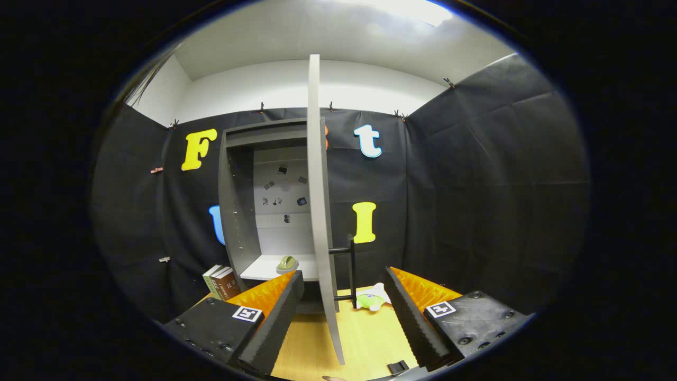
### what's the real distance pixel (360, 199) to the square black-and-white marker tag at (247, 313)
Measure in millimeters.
1130 millimeters

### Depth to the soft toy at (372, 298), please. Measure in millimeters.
718 millimeters

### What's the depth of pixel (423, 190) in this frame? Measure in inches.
45.3 inches

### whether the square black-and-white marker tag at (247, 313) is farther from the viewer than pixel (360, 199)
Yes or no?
no

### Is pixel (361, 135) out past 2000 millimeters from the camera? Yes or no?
no

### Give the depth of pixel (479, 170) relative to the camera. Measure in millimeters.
664 millimeters

